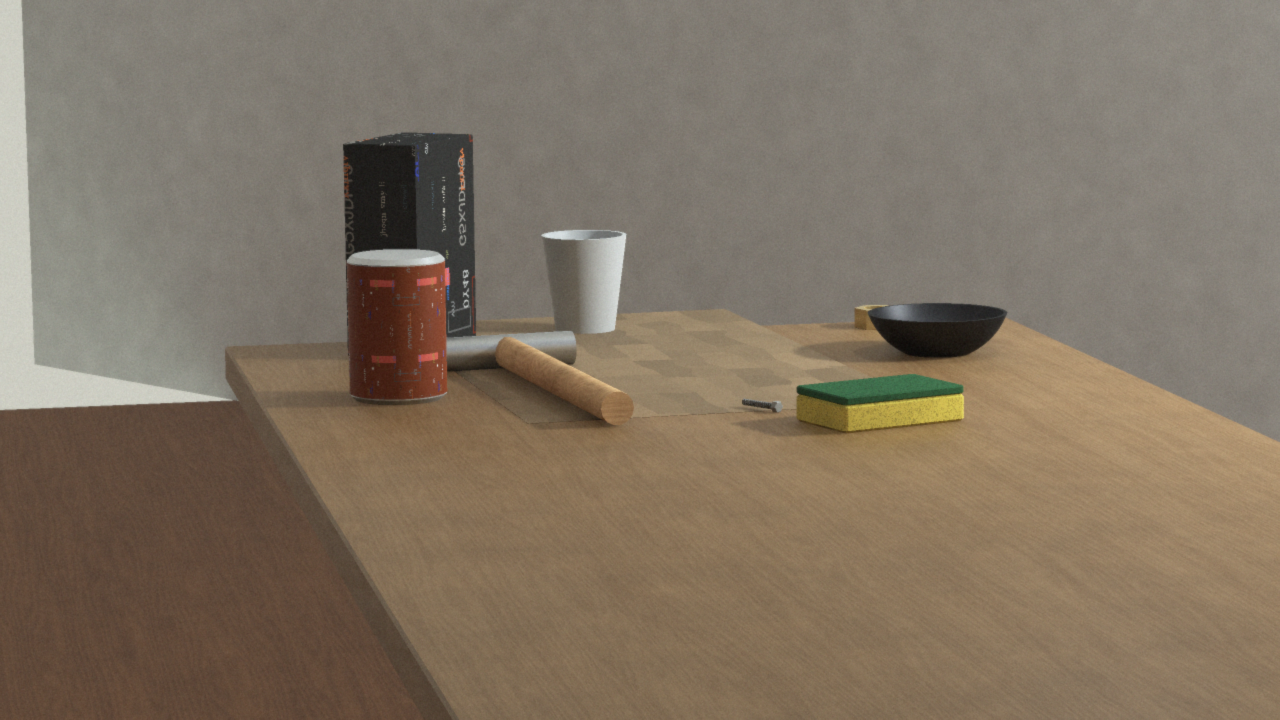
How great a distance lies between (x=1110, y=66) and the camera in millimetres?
5661

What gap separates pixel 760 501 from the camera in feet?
7.774

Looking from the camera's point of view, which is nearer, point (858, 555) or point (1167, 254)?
point (858, 555)

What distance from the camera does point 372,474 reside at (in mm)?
2480

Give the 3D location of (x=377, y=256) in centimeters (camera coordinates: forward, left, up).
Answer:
(277.0, 19.8, 7.8)

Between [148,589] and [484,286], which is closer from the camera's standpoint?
[148,589]

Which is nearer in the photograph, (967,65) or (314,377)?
(314,377)

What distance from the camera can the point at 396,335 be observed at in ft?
9.034

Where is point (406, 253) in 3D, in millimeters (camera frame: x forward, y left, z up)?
(2787, 177, 81)

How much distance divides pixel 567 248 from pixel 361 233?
20.2 cm

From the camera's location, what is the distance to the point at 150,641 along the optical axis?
526.3cm

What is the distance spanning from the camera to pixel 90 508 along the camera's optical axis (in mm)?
6269

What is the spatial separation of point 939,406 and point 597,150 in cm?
390.8

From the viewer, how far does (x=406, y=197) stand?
2970mm

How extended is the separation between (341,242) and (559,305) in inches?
157.38

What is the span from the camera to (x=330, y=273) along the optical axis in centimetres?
712.5

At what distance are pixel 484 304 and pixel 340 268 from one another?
42.4 cm
